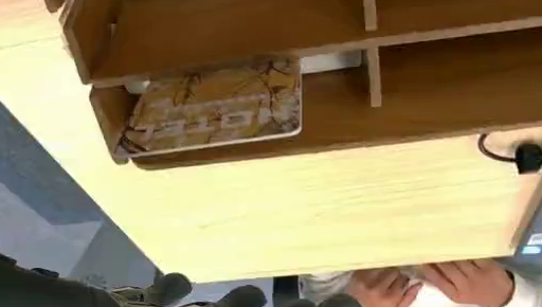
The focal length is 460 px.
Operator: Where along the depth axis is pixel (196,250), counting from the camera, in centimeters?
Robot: 55.8 cm
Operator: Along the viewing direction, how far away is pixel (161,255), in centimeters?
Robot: 56.2 cm
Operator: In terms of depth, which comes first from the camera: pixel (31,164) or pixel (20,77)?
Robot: Pixel (20,77)
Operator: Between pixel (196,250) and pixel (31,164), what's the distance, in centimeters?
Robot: 142.0 cm
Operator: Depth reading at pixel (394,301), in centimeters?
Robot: 76.9 cm
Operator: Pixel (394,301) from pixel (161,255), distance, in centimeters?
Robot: 42.1 cm
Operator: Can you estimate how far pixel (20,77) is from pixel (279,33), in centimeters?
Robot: 24.9 cm
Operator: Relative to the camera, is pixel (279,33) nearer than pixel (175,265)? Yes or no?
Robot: Yes
